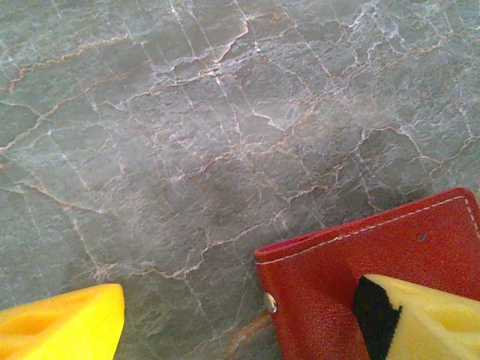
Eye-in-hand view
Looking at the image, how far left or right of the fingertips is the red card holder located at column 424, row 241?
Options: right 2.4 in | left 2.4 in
right 2.4 in
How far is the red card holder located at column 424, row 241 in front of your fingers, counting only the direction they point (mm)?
10 mm.
